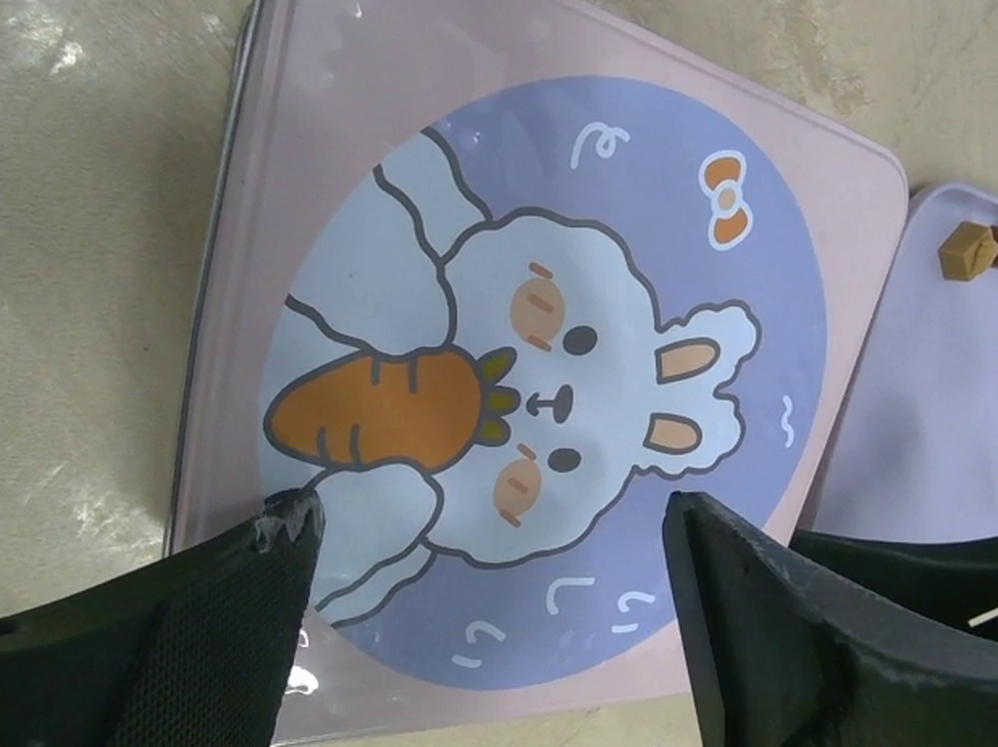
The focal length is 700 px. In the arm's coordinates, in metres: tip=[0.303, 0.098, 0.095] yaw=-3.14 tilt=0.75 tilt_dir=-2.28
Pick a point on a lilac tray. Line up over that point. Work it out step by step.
Lilac tray: at (989, 367)
Going straight down, the gripper lands at: (463, 469)
Gap right in the picture ≈ 0.364 m
Gap up in the picture ≈ -0.036 m (as if seen from straight overhead; perspective puts the point's pixel above the landing spot)
Picture right, in the arm's axes = (cos(yaw), sin(yaw)) = (cos(-3.14), sin(-3.14)) = (-1.000, -0.002)
Picture up, in the arm's axes = (-sin(yaw), cos(yaw)) = (0.002, -1.000)
Move = gap right × picture right + gap up × picture up = 0.364 × (-1.000, -0.002) + (-0.036) × (0.002, -1.000) = (-0.364, 0.035) m
Target = tip + move = (0.303, 0.098) + (-0.364, 0.035) = (-0.061, 0.133) m
Distance to move = √((-0.364)² + 0.035²) = 0.366 m
Lined up before moving (within 0.02 m)? 0.366 ≥ 0.02, so no
